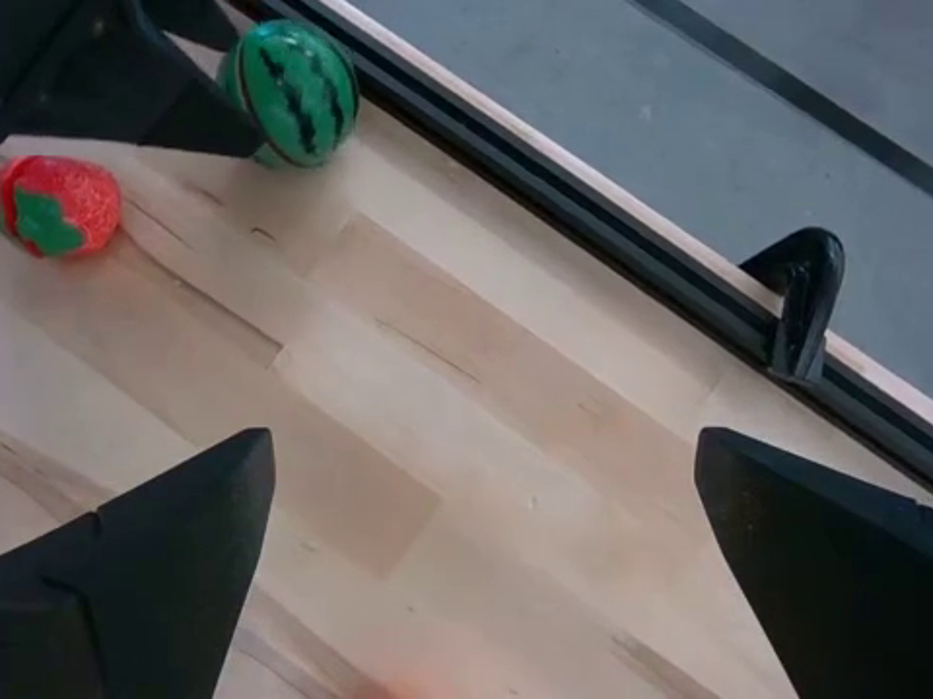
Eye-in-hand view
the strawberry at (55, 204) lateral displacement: Left by 17 centimeters.
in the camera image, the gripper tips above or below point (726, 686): Above.
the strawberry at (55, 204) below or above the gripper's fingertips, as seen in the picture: Above.
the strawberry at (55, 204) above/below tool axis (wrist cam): Up by 2 centimeters.
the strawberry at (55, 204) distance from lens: 25 centimeters.
